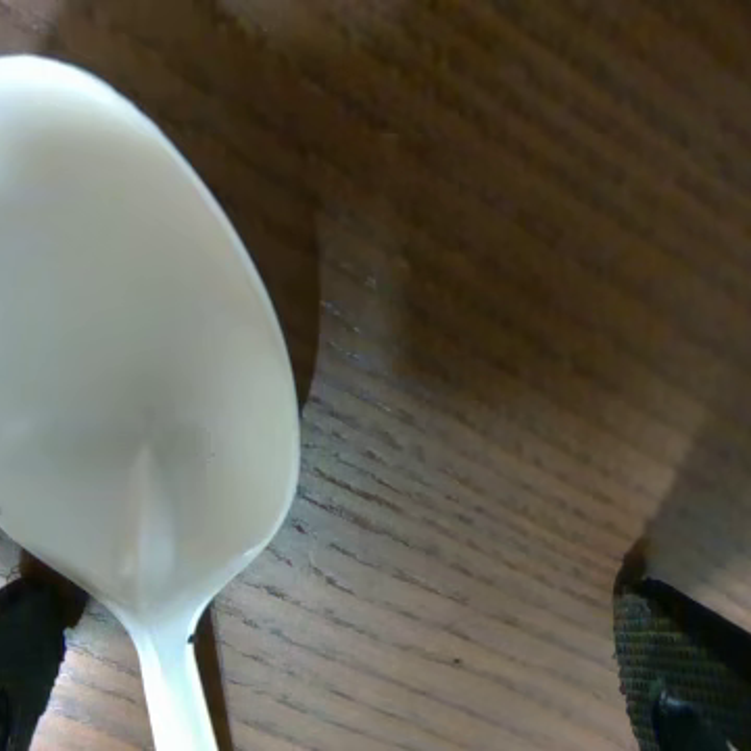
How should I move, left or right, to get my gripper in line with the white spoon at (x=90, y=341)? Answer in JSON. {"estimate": "left"}
